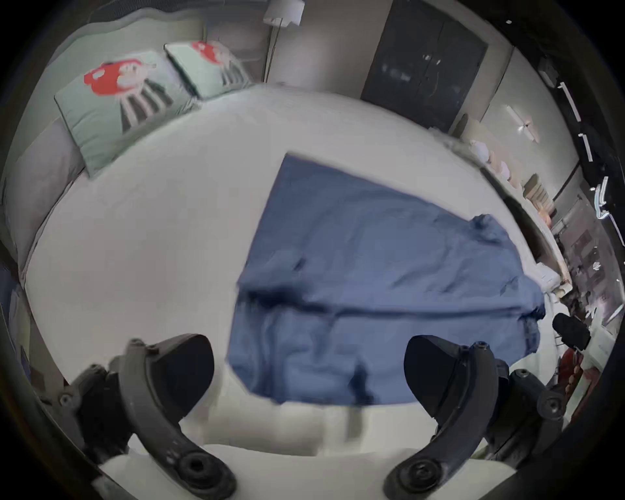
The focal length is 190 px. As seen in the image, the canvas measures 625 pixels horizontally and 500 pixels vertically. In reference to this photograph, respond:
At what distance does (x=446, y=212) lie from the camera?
0.31 m

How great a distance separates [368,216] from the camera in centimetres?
24.3

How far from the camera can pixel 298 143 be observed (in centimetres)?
33.4

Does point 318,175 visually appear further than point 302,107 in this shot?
No

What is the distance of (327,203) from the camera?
0.766 ft

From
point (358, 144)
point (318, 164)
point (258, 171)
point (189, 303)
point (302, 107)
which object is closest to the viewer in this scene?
point (189, 303)

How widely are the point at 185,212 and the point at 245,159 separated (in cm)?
14.0

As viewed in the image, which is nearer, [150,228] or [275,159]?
[150,228]

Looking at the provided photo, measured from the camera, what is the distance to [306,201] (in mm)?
234

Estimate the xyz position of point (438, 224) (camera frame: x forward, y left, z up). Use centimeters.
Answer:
(27.7, -22.1, 4.4)

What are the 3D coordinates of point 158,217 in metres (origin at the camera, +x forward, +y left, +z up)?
(0.178, 0.197, 0.040)

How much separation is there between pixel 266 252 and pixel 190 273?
3.15 inches

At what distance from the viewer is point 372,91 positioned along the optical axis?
1811 mm

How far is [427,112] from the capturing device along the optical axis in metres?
1.84

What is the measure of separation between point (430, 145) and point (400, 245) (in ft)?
2.57

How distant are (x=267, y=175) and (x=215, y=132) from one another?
221 mm

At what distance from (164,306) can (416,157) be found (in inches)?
25.73

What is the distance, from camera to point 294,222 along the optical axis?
21.0cm

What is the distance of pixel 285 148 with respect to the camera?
0.31 m

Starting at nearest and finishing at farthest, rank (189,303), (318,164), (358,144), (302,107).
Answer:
(189,303) → (318,164) → (358,144) → (302,107)

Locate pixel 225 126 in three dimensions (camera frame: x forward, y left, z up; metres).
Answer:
(0.342, 0.206, 0.290)

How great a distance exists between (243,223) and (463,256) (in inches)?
13.47

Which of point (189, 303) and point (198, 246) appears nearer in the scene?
point (189, 303)
